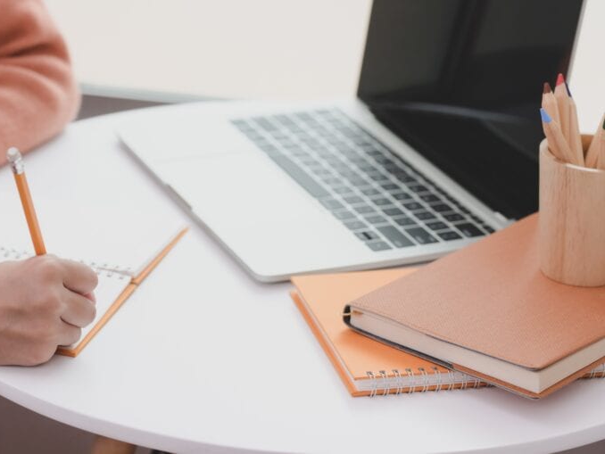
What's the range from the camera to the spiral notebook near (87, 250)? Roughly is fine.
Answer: Approximately 1.01 m
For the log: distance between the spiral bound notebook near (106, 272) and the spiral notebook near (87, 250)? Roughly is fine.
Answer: Approximately 0.03 m
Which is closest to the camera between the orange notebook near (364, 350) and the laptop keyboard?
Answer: The orange notebook
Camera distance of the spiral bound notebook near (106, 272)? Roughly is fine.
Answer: Approximately 0.99 m
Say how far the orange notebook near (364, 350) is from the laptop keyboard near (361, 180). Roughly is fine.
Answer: Approximately 0.26 m
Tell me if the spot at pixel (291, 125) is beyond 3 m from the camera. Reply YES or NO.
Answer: NO
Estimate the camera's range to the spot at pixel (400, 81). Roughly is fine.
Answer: Approximately 1.25 m
